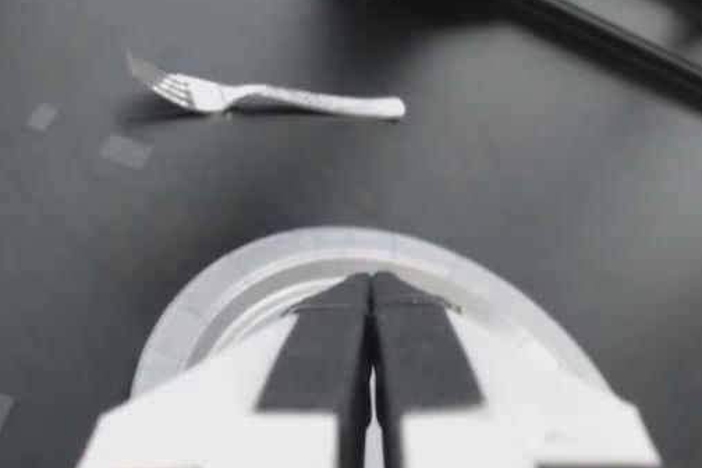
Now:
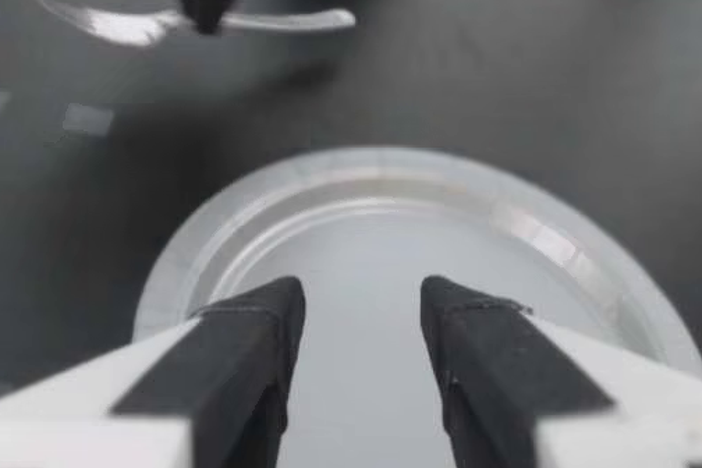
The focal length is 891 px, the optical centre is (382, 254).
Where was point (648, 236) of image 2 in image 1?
[624, 365]
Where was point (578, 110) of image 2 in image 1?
[580, 232]
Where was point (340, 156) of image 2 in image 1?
[356, 235]
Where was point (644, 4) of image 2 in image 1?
[654, 143]
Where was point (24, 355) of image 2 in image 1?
[28, 371]
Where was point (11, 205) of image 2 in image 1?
[41, 221]
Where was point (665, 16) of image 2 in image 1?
[672, 157]
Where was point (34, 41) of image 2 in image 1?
[88, 65]
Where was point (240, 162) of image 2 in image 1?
[261, 221]
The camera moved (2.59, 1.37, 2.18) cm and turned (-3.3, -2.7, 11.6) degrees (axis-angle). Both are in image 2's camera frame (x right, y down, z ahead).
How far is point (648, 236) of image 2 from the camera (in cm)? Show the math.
Same point in image 1: (624, 365)
Lens distortion: small
With the camera's turn undone = (624, 365) rotated by (3.3, 2.7, -11.6) degrees = (681, 259)
Disparity in x = 681 − 648 = 33 px
Pixels from centre = 681 − 382 = 299 px
Depth = (focal length × move right − pixels from centre × move ahead) ÷ disparity = (891 × 2.59 − 299 × 2.18) ÷ 33 = (2307.69 − 651.82) ÷ 33 = 1655.87 ÷ 33 = 50.2 cm
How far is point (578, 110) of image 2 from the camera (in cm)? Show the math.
Same point in image 1: (580, 232)
Lens distortion: small
With the camera's turn undone = (580, 232) rotated by (3.3, 2.7, -11.6) degrees = (611, 136)
Disparity in x = 611 − 578 = 33 px
Pixels from centre = 611 − 382 = 229 px
Depth = (focal length × move right − pixels from centre × move ahead) ÷ disparity = (891 × 2.59 − 229 × 2.18) ÷ 33 = (2307.69 − 499.22) ÷ 33 = 1808.47 ÷ 33 = 54.8 cm
